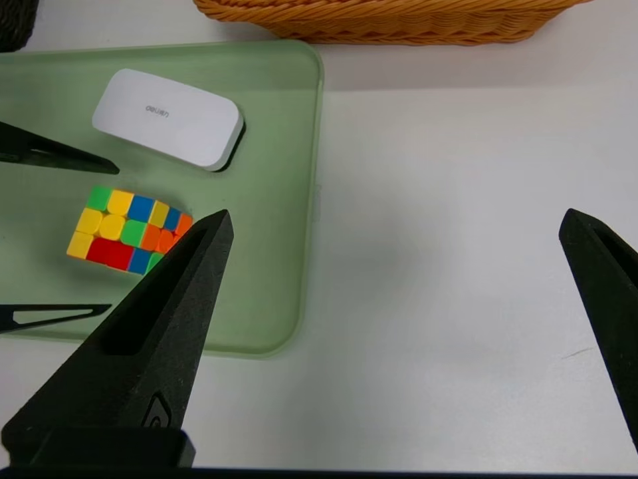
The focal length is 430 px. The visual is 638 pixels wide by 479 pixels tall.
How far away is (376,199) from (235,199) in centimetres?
11.8

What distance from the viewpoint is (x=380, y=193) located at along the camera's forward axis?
1.122 feet

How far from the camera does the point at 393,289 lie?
0.323 meters

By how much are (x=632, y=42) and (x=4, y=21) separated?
55.9 centimetres

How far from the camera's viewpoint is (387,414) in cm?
30.4

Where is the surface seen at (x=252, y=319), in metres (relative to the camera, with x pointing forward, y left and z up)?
(0.343, 0.051, -0.062)

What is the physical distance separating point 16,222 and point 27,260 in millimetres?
40

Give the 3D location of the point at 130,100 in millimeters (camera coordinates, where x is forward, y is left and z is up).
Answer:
(378, 158, 117)

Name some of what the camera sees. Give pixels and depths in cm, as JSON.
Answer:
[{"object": "flat white case", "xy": [167, 119], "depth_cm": 36.3}, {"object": "multicoloured puzzle cube", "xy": [127, 230], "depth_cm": 32.0}]

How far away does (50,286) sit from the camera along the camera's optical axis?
1.288ft

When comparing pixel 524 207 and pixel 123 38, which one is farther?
pixel 123 38

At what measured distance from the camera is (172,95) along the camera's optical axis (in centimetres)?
36.7

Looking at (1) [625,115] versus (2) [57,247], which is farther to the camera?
(2) [57,247]

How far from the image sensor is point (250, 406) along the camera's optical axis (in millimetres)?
329

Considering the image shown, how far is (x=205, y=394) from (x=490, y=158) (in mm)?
287

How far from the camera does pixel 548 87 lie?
0.329m

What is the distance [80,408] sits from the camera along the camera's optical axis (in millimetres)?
66

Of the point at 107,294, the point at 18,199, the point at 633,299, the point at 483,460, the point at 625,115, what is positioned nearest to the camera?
the point at 633,299
